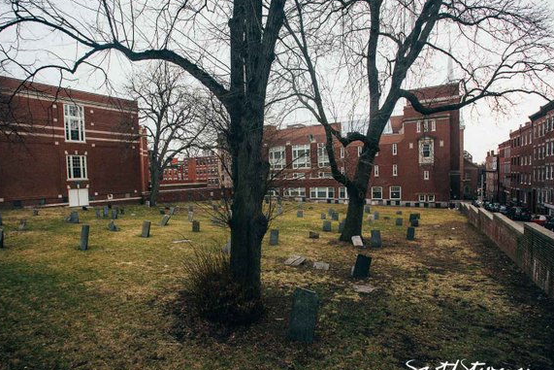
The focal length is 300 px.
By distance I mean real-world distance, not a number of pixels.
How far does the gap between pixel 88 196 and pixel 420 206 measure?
1627 inches

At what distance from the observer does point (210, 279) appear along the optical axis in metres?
5.21

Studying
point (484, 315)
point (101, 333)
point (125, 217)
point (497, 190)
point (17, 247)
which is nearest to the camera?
point (101, 333)

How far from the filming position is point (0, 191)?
1037 inches

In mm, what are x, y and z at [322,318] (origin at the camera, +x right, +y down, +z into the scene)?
(855, 2515, 5589)

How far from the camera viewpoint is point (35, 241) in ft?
38.1

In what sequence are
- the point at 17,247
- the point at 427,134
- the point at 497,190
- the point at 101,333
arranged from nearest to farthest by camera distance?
the point at 101,333, the point at 17,247, the point at 427,134, the point at 497,190

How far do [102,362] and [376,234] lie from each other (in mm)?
10788

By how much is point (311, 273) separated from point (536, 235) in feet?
19.4

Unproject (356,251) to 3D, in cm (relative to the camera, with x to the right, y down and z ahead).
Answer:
(311, 261, 1177)

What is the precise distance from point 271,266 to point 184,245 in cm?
457

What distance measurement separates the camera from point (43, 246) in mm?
10813

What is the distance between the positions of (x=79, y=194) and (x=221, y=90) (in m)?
33.4

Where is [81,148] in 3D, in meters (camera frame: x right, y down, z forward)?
(-21.54, -4.03, 32.01)

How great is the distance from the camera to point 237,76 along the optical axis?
5.47 m

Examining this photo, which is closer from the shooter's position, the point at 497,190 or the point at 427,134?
the point at 427,134

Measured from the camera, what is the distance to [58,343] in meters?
4.42

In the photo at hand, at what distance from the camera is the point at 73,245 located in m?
11.1

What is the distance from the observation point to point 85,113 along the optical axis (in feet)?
106

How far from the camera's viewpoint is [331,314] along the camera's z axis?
19.0 feet

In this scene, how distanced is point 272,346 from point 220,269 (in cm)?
160

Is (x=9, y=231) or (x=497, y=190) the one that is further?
(x=497, y=190)
